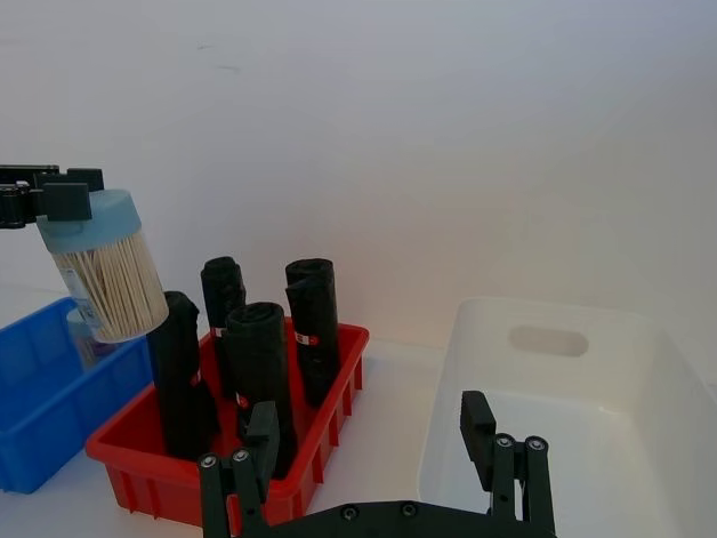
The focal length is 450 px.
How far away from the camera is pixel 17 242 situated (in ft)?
2.484

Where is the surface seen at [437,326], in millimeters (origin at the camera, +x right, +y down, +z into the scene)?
(105, 76, 597)

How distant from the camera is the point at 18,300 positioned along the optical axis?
74.3cm

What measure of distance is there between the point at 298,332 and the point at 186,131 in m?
0.325

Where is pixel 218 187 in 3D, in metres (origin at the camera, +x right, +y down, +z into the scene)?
(-0.189, -0.110, 0.609)

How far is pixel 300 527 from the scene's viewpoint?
0.110 metres

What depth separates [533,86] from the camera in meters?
0.459

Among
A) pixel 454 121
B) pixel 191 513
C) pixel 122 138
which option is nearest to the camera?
pixel 191 513

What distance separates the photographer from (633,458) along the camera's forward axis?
405 millimetres

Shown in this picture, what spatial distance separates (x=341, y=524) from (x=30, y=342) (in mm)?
588

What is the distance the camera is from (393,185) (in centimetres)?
54.1

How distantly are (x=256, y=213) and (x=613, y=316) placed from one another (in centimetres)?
44.2

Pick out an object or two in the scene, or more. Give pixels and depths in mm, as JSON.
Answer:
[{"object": "white box", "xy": [566, 374], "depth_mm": 478}]

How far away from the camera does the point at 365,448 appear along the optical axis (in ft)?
1.442

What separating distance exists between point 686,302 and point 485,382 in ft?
0.787

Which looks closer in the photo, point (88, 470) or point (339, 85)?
point (88, 470)

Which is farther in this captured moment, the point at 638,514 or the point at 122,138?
the point at 122,138

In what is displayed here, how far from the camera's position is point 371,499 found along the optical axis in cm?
38.5
